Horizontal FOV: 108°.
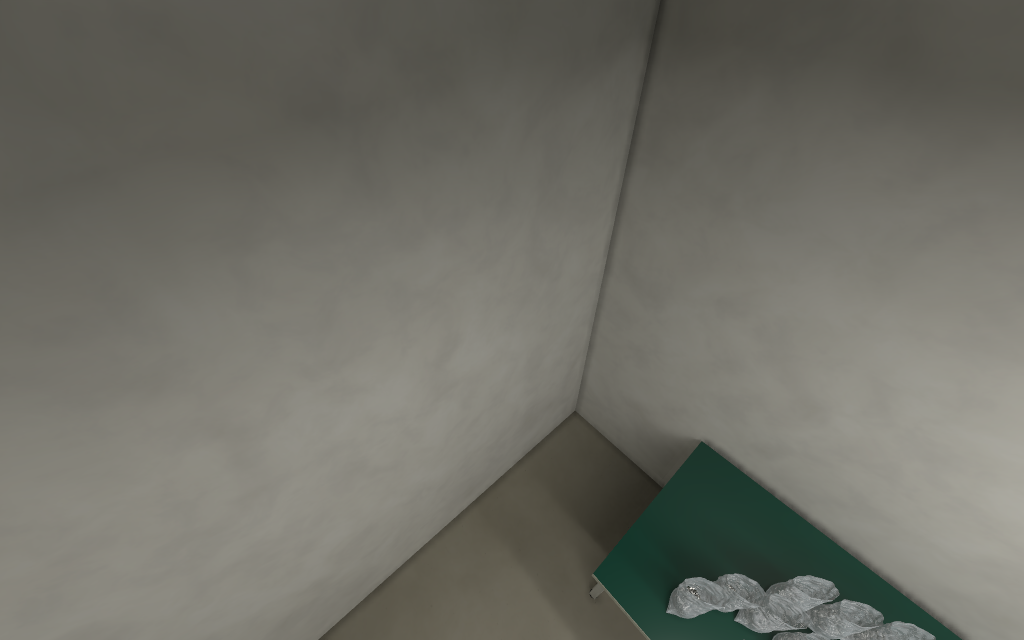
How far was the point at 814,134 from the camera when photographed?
1021mm

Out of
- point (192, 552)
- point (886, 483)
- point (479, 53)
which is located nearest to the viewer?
point (479, 53)

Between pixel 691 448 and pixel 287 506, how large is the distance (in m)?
1.951

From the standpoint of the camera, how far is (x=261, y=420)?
0.995 m

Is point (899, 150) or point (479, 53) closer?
point (479, 53)

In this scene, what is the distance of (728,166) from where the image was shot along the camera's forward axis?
1.224 meters

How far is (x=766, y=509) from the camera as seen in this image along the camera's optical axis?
173.2 centimetres

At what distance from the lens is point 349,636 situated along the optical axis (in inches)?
80.07

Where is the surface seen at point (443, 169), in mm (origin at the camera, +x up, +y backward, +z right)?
(383, -949, -174)

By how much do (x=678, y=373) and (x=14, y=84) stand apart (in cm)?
210.4

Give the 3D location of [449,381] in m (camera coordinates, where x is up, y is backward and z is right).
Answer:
(-0.248, -1.505, -0.252)

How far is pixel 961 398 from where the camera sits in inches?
41.98

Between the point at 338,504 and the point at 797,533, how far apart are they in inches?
77.64

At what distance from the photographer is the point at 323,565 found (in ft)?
5.351

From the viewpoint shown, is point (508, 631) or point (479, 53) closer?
point (479, 53)

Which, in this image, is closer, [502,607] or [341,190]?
[341,190]

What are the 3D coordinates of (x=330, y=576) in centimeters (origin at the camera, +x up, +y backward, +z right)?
(-118.8, -172.9, -84.1)

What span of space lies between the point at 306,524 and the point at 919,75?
7.192 feet

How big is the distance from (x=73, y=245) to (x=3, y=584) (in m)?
0.800

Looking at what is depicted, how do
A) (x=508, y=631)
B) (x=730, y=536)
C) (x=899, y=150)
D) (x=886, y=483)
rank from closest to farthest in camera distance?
(x=899, y=150) → (x=886, y=483) → (x=730, y=536) → (x=508, y=631)

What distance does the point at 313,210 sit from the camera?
0.791 meters

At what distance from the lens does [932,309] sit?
1.017 m

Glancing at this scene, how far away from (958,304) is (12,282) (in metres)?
1.956
